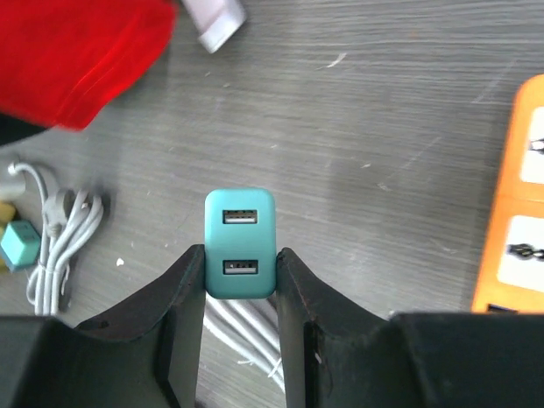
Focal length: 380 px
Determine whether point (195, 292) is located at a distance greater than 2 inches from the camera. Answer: yes
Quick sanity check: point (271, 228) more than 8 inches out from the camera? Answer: no
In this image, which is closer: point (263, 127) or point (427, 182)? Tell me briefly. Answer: Point (427, 182) is in front.
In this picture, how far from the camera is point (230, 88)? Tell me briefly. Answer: Roughly 11.5 inches.
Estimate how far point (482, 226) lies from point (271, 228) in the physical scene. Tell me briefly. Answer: Looks like 5.8 inches.
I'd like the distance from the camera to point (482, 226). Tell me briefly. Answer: 8.7 inches, roughly.
